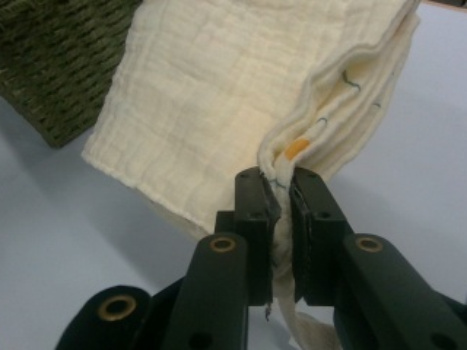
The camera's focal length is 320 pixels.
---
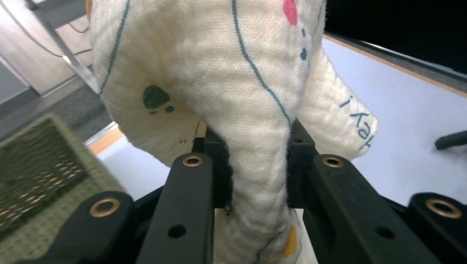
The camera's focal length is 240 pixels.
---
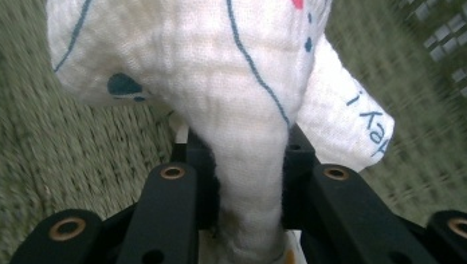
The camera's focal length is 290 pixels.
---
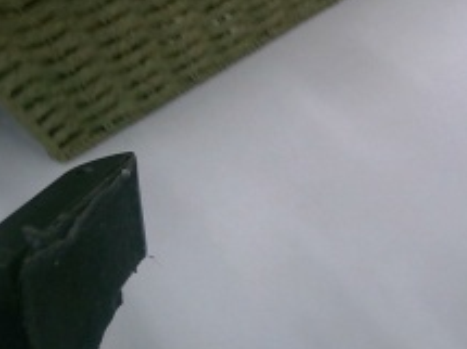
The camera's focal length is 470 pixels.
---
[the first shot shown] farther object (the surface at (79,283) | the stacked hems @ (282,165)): The surface at (79,283).
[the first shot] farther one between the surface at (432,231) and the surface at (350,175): The surface at (350,175).
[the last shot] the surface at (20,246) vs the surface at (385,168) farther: The surface at (385,168).
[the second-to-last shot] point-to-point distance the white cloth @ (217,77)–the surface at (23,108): 16.4 cm.
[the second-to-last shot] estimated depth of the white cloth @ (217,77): 7.4 cm.
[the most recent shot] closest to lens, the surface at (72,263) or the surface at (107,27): The surface at (72,263).
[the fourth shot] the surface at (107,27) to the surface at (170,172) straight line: 7.8 cm.
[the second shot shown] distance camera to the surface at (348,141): 13.0 cm.
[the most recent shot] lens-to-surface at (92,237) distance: 7.9 cm.
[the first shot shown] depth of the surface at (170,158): 14.6 cm.
